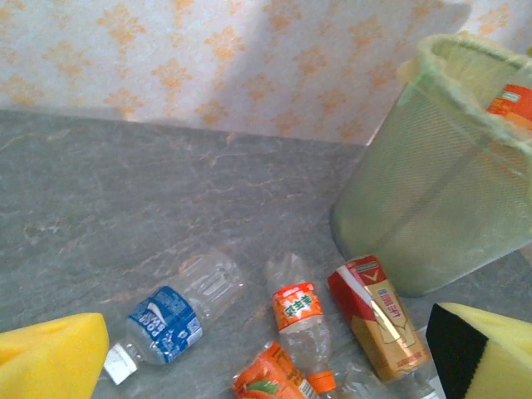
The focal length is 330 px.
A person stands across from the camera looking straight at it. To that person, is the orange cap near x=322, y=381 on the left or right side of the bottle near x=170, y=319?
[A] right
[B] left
[B] left
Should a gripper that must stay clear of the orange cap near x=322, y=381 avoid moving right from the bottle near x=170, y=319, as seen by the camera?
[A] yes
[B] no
[A] yes
